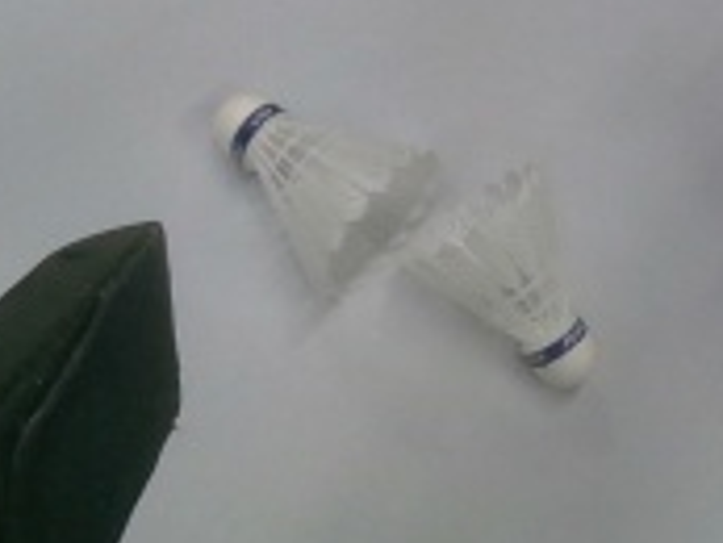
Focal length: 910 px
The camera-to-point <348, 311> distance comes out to 33.6cm.
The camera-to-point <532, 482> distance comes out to 33.3cm.
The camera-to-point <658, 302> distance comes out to 37.7cm.
